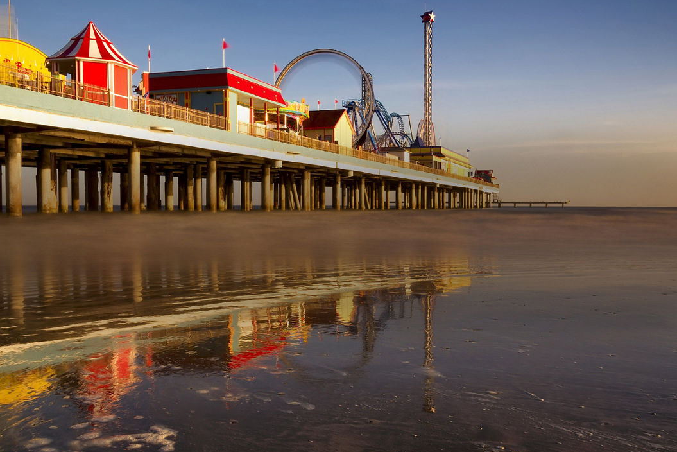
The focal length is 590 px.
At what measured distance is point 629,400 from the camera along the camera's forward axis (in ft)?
11.0

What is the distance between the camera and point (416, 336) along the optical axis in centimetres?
513

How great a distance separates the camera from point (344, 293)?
7770 mm

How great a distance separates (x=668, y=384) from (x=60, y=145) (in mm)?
30157

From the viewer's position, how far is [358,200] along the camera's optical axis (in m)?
62.5

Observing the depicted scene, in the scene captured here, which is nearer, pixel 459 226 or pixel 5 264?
pixel 5 264

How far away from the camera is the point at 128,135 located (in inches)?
1038

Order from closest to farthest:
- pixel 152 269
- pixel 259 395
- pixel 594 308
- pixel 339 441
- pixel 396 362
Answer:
pixel 339 441 < pixel 259 395 < pixel 396 362 < pixel 594 308 < pixel 152 269

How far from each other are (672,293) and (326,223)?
21190 mm

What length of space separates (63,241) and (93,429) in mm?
13782

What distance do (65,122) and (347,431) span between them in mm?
23422

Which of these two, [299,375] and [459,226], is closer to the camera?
[299,375]

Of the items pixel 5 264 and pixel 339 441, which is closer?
pixel 339 441

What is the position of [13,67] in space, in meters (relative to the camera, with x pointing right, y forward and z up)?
(-11.96, 21.75, 5.84)

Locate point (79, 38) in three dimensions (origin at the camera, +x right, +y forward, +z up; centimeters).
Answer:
(-1294, 2952, 940)

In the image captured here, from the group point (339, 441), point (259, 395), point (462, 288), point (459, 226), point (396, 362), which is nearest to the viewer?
point (339, 441)

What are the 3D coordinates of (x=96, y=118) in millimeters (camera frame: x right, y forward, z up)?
(-10085, 24618, 4485)

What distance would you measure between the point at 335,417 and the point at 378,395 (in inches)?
18.0

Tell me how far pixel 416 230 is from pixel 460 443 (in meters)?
22.3

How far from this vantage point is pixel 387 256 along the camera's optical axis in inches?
528

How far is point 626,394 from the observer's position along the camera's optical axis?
3.45m

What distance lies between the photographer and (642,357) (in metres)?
4.39

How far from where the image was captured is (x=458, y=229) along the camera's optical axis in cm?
2568
